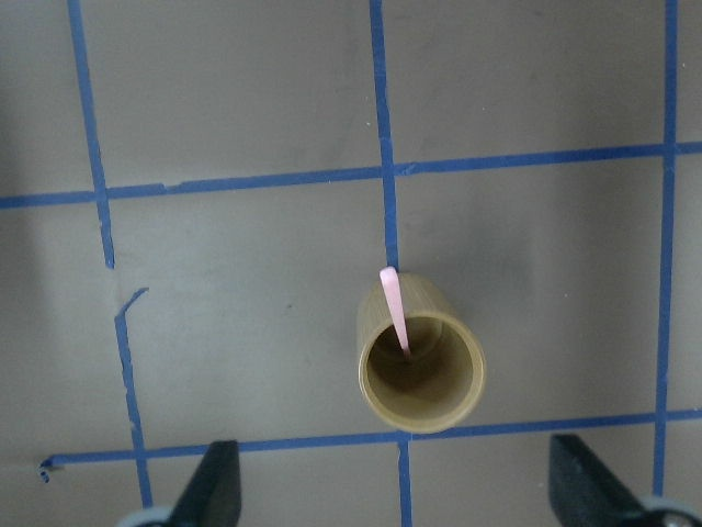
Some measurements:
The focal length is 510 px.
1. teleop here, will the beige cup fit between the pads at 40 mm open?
No.
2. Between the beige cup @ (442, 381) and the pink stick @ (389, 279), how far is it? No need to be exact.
Approx. 90 mm.
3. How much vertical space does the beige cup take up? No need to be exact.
Approx. 127 mm.
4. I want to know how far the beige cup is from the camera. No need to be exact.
Approx. 376 mm.
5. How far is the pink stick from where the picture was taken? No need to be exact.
Approx. 412 mm.
